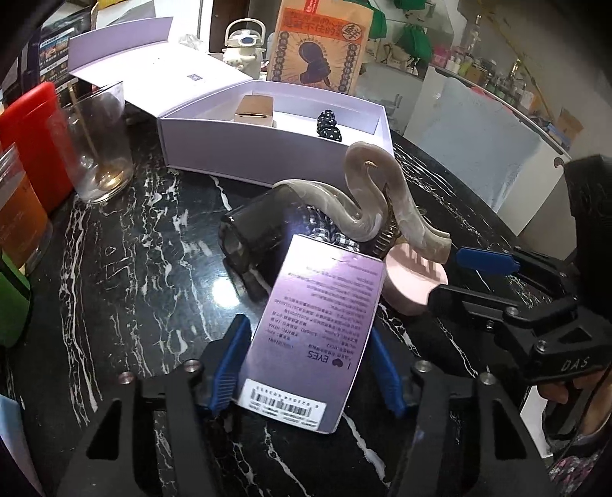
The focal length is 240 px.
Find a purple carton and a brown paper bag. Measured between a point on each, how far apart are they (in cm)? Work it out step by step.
Purple carton: at (302, 361), depth ~ 9.6 cm
Brown paper bag: at (326, 57), depth ~ 28.1 cm
Difference across the image ~ 37.8 cm
Depth difference = 28.1 - 9.6 = 18.5 cm
Straight-line distance = sqrt(difference across the image**2 + depth difference**2) = sqrt(37.8**2 + 18.5**2) = 42.1 cm
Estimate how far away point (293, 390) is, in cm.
9.0
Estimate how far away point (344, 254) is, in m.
0.12
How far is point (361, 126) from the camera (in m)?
0.33
